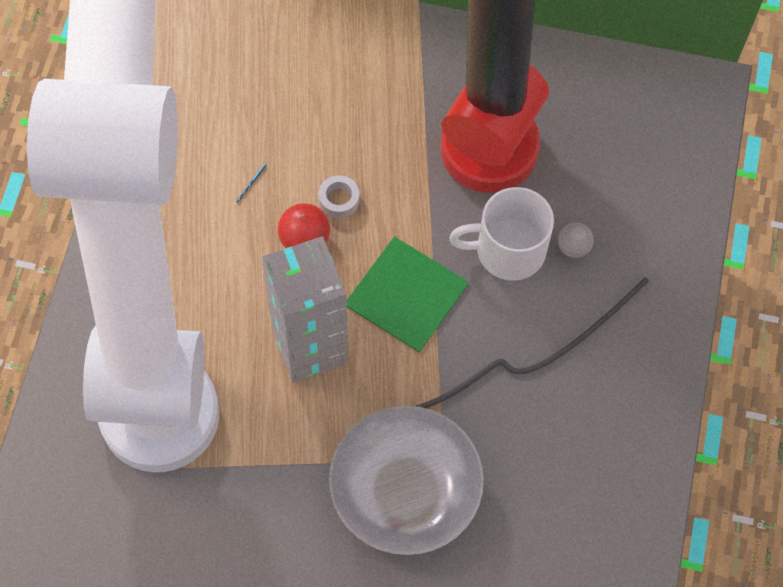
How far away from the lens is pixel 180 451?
5.672 ft

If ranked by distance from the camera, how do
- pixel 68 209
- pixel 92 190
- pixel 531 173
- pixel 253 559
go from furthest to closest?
1. pixel 68 209
2. pixel 531 173
3. pixel 253 559
4. pixel 92 190

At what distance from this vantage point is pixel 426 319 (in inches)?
72.08

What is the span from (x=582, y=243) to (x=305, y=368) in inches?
14.35

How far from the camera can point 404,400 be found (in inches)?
70.65

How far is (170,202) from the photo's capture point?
1892 mm

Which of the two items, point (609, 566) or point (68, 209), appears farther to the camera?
point (68, 209)

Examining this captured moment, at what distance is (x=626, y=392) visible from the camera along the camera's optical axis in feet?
5.917

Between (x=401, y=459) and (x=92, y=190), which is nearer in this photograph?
(x=92, y=190)

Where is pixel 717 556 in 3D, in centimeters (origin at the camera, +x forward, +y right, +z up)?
(260.1, 55.2, -44.5)

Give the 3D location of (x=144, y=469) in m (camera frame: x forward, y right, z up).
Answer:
(1.745, -0.280, -0.200)

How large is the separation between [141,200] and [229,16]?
2.308 ft

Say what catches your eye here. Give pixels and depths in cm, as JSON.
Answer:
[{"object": "mug", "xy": [511, 233], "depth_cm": 187.9}]

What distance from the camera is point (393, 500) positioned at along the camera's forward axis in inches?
68.59

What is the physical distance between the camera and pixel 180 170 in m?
1.910

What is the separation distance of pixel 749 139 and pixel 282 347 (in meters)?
1.455

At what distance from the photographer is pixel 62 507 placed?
173.7cm

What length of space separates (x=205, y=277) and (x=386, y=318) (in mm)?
225
